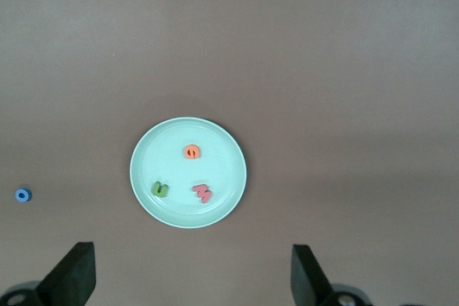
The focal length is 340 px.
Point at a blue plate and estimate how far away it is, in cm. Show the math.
Pixel: (165, 176)
Edge pixels: (130, 172), (245, 172)
Size in the image = 245 − 130 = 115 px
Actual size ≈ 19.8 cm
Depth = focal length × actual size ÷ size in the image = 340 × 19.8 ÷ 115 = 58.5 cm
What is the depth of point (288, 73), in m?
0.55
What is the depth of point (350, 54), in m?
0.54
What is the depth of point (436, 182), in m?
0.58
